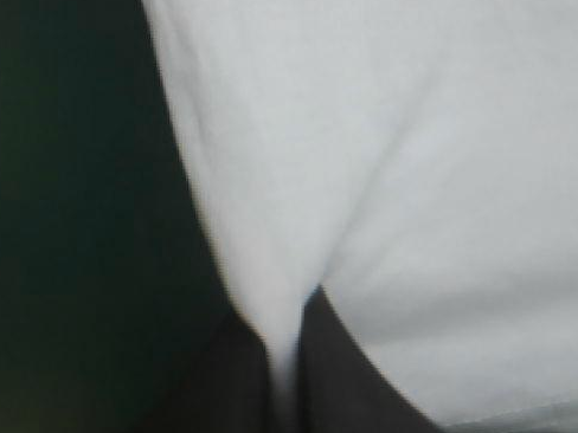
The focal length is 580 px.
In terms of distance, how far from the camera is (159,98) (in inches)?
6.91

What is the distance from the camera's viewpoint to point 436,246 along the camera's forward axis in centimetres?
15.7

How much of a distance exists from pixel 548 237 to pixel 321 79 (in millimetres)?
76

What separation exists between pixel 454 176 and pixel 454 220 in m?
0.013

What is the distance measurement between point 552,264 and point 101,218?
0.409ft

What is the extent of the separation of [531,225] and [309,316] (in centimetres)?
8.9

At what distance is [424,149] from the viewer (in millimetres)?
168

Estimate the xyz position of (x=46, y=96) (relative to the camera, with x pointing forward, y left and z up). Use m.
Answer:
(0.176, 0.074, 0.037)

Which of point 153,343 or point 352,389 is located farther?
point 153,343

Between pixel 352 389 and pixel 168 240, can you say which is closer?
pixel 352 389

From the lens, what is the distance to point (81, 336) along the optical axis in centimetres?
16.1

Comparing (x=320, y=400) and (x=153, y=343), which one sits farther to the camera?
(x=153, y=343)

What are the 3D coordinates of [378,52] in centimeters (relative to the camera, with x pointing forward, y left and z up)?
(17.5, -2.7, 5.0)

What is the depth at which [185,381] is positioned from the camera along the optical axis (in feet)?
0.271

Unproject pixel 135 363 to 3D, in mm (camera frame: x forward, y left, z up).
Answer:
(160, 41, -39)

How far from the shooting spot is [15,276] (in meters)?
0.165

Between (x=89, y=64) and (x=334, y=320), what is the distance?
0.122 m

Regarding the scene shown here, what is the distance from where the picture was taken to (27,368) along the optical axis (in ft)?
0.525

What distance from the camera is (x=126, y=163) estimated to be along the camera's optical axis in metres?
0.171

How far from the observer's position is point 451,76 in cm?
17.6
